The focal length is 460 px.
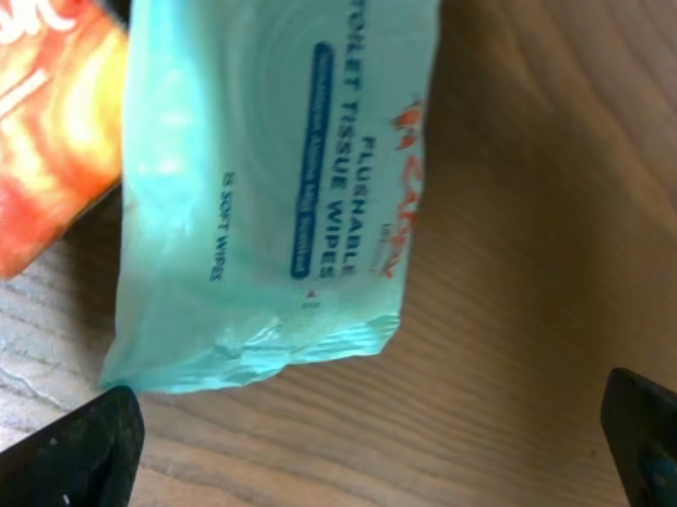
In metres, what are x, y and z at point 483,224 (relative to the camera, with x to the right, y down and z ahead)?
(0.054, -0.011, 0.168)

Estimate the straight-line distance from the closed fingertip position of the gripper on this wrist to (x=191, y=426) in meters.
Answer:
0.067

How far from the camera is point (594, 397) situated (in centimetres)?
22.4

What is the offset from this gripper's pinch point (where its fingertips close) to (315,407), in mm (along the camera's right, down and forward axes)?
(-12, 18, 60)

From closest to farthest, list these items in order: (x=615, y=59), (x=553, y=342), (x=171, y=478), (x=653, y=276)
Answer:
1. (x=171, y=478)
2. (x=615, y=59)
3. (x=553, y=342)
4. (x=653, y=276)

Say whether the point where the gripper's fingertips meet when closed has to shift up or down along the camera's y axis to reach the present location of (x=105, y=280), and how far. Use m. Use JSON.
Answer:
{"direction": "up", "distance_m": 0.027}

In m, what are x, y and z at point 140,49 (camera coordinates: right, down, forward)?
(-0.035, -0.036, 0.082)

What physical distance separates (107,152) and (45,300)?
0.044 m

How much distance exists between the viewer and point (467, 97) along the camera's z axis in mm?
153

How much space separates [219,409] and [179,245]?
0.227 ft

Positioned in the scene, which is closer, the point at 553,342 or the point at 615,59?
the point at 615,59

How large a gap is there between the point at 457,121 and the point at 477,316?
7.5 centimetres

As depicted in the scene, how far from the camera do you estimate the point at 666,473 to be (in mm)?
78

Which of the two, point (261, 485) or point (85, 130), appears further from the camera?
point (261, 485)

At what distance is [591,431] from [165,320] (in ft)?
0.748

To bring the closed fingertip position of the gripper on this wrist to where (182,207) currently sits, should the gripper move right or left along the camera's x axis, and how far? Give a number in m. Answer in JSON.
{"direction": "left", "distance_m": 0.035}

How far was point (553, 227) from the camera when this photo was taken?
7.25 inches

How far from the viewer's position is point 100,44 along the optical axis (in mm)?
92

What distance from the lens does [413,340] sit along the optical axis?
0.546ft

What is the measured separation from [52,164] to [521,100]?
0.480 feet

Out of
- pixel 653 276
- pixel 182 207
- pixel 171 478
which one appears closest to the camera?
pixel 182 207

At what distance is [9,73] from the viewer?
8.9cm

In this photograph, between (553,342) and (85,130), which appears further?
(553,342)

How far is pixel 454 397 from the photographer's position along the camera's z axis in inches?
7.17

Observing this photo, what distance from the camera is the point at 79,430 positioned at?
78 mm

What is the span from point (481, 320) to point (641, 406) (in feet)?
0.329

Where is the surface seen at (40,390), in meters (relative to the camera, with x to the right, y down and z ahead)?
(-0.075, 0.035, 0.119)
